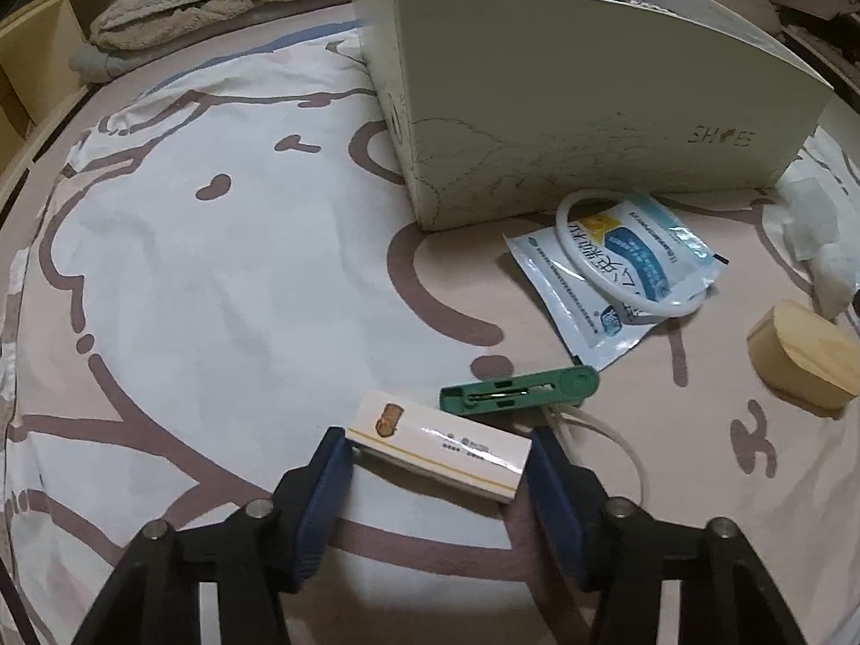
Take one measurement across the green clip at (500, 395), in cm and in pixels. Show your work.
Physical size: about 5.3 cm
Edges: (439, 404), (598, 382)
Apparent size = sqrt((598 - 439)^2 + (404 - 382)^2) = 161 px
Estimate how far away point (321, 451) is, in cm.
10.6
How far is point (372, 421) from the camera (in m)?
0.114
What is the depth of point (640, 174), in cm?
16.3
